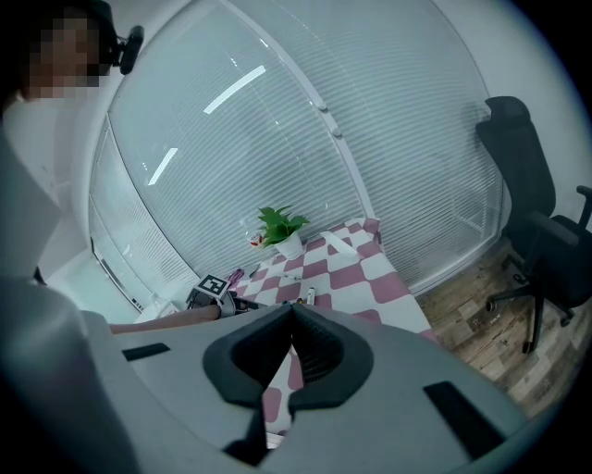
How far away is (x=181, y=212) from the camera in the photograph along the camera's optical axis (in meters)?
0.655

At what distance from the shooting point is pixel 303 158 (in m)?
0.510

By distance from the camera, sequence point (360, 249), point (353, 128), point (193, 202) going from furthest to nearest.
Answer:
point (193, 202), point (353, 128), point (360, 249)

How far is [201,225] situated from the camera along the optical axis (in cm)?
67.9

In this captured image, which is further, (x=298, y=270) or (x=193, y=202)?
(x=193, y=202)

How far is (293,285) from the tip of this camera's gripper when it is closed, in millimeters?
321

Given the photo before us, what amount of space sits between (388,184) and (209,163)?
79.0 centimetres

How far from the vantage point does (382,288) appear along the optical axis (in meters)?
0.244

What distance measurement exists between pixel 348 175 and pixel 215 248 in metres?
0.778

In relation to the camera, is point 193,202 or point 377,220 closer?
point 377,220

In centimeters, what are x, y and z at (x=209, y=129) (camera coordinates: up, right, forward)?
(45.8, -37.0, 46.7)

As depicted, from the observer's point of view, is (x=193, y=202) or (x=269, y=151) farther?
(x=193, y=202)

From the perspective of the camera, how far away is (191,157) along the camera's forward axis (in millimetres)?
526

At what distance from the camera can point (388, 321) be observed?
0.607 feet

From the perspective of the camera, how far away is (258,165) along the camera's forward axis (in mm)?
533

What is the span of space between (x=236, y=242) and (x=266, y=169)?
399mm

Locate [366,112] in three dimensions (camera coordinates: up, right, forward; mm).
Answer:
(463, 276, 394)

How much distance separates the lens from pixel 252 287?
527 mm

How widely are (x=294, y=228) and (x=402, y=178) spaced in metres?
0.514

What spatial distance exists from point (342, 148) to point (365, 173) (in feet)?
0.456

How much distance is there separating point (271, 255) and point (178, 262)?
749 millimetres

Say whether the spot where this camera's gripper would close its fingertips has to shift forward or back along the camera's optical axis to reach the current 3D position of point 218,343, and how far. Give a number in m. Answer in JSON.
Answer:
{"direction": "back", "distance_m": 0.060}

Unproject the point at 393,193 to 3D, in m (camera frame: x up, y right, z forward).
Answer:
(0.178, 0.431, 0.517)

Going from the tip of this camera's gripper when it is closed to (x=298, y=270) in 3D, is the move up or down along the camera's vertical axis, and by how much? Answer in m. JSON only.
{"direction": "down", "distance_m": 0.073}

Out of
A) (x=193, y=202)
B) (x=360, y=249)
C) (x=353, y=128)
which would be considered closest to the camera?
(x=360, y=249)

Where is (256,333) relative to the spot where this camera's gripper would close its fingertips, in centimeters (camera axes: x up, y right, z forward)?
(0.3, -1.2, -4.7)

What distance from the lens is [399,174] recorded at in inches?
18.95
